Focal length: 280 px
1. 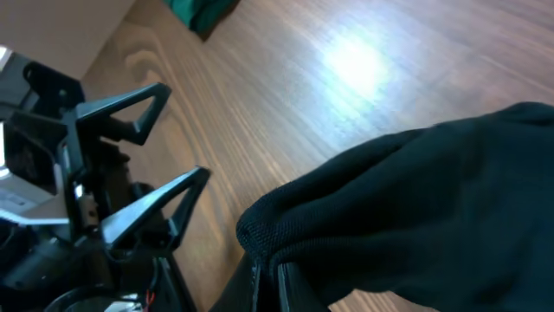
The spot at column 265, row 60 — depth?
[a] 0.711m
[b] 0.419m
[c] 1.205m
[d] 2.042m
b
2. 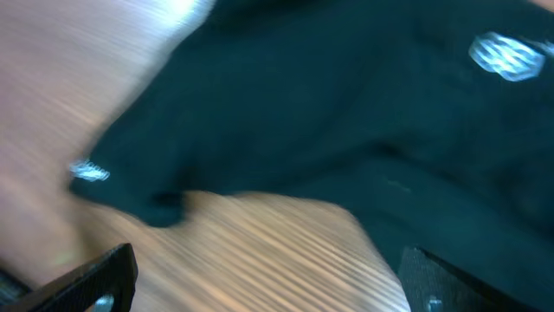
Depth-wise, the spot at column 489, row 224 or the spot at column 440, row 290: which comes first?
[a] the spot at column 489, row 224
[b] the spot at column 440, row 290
b
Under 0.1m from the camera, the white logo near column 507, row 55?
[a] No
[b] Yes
a
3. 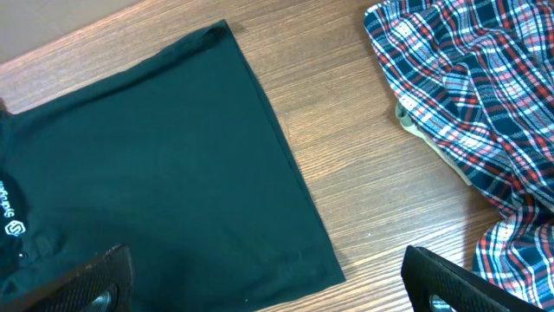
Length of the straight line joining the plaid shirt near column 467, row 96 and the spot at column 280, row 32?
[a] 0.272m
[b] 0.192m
a
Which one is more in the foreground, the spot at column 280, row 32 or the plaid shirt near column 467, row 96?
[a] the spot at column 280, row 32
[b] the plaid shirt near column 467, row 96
b
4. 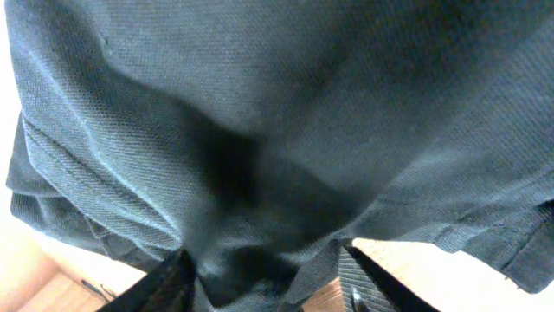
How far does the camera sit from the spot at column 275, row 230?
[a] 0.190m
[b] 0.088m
b
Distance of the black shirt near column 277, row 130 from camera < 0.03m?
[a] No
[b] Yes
a
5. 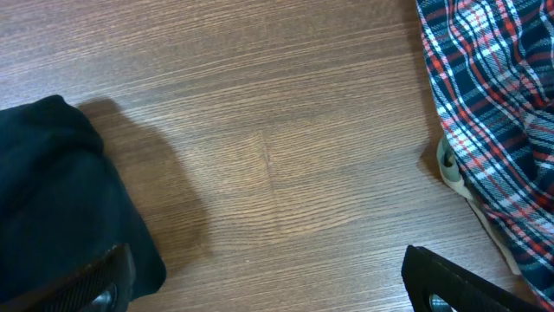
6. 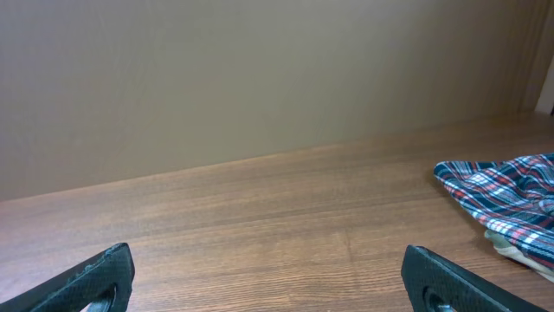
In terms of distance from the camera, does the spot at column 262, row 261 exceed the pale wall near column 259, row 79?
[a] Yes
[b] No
b
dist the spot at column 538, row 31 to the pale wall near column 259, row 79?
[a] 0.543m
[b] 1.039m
a
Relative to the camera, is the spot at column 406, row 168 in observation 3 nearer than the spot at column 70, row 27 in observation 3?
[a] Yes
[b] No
a
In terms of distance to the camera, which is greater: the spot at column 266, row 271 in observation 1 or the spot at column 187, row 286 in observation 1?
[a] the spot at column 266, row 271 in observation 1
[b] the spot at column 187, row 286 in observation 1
b
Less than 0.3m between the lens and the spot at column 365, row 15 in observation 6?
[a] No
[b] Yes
a
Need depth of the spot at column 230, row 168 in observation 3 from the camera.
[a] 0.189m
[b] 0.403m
b
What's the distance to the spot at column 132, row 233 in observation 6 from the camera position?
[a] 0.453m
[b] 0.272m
a
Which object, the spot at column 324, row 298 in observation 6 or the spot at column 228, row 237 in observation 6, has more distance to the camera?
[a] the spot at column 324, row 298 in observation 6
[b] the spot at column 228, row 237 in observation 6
b
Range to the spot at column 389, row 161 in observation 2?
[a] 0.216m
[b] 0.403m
a
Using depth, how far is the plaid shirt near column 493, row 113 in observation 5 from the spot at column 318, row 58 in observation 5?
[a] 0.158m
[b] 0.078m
a
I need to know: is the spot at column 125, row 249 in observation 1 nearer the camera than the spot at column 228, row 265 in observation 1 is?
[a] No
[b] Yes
b
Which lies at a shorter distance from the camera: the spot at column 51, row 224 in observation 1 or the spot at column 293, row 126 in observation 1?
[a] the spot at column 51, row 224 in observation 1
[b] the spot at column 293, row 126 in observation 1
a
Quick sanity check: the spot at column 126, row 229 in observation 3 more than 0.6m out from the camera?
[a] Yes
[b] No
b
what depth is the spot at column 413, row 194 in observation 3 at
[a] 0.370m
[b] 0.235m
a
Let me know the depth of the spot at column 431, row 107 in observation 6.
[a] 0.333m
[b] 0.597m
b
